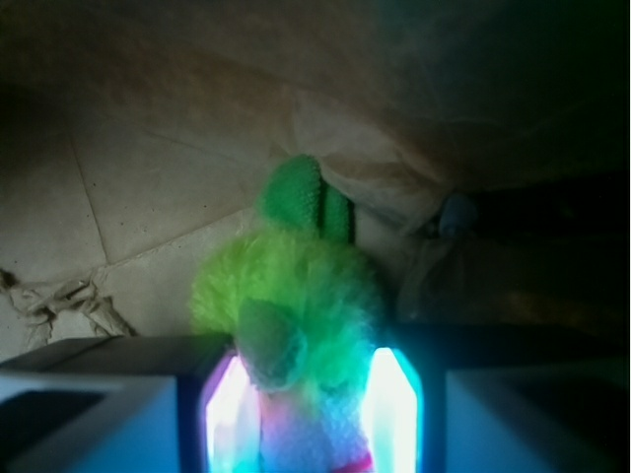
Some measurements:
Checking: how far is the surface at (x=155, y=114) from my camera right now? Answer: 9.3cm
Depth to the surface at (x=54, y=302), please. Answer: 8.5cm
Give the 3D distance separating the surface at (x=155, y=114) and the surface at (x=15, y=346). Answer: 7.5cm
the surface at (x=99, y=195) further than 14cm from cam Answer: no
